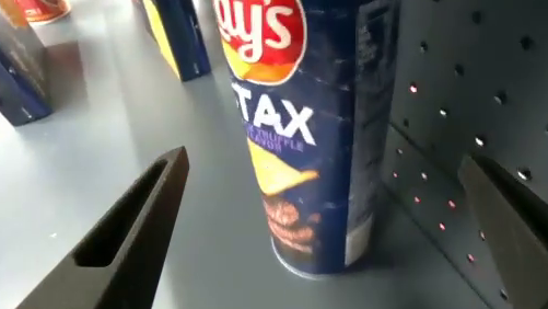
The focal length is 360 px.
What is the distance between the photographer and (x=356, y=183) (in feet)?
0.523

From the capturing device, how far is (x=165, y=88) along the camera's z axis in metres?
0.378

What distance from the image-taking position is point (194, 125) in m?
0.330

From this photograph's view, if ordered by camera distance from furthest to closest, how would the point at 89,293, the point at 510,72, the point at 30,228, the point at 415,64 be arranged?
1. the point at 30,228
2. the point at 415,64
3. the point at 510,72
4. the point at 89,293

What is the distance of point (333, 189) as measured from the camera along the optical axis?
0.157m

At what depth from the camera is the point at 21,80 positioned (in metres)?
0.337

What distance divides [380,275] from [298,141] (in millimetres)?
117

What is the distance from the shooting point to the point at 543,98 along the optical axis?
121 mm

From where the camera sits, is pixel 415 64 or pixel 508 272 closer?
pixel 508 272

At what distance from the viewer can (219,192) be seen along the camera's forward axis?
0.887 feet

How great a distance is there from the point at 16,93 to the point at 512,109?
386 millimetres

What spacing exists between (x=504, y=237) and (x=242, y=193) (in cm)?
19.8

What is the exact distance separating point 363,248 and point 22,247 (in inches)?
9.10

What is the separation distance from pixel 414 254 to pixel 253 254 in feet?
0.337

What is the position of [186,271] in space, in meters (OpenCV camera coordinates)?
(-0.055, 0.074, 0.226)

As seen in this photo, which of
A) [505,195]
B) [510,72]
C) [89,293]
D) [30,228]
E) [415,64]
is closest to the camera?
[89,293]

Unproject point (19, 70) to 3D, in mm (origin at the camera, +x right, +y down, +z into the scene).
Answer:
(-226, -74, 335)

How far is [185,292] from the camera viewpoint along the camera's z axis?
21.7 centimetres

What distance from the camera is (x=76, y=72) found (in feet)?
1.369

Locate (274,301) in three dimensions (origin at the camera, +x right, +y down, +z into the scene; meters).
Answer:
(0.000, 0.087, 0.206)

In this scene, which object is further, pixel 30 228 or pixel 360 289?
pixel 30 228

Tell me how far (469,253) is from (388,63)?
0.417 feet

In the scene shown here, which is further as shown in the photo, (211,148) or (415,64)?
(211,148)
